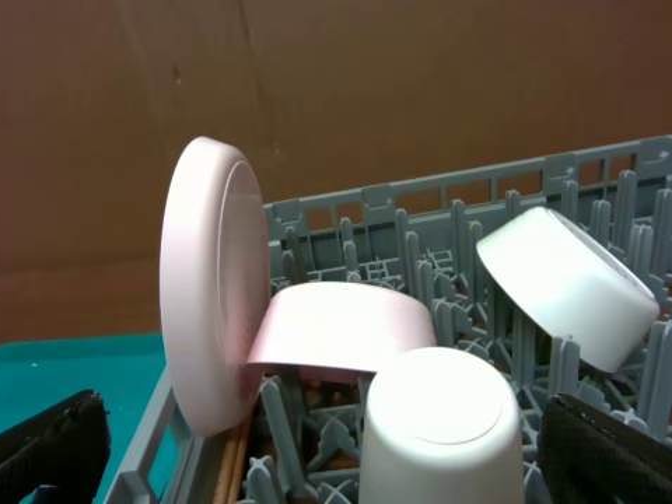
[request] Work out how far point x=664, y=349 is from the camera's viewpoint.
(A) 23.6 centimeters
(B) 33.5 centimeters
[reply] (A) 23.6 centimeters
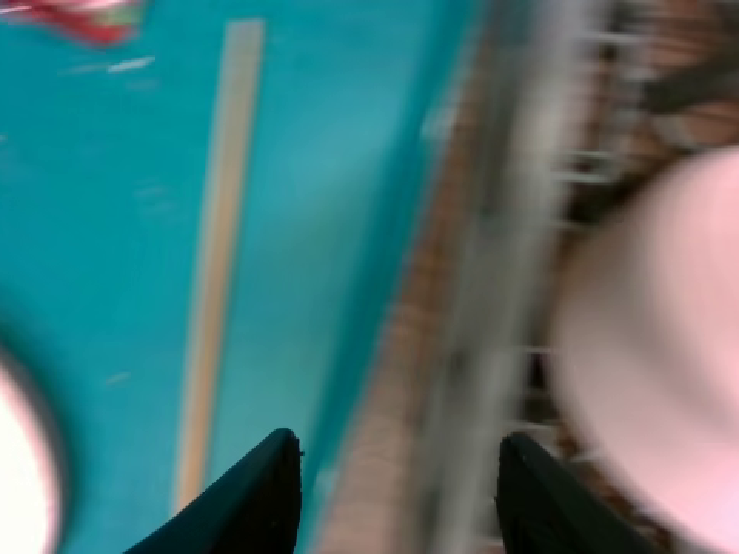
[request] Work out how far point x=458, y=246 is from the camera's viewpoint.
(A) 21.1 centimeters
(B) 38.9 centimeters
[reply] (A) 21.1 centimeters
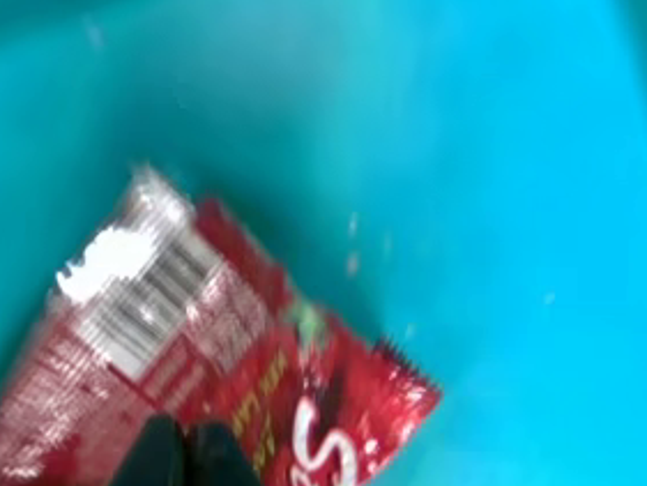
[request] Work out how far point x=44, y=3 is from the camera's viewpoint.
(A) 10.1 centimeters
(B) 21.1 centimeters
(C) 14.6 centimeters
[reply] (C) 14.6 centimeters
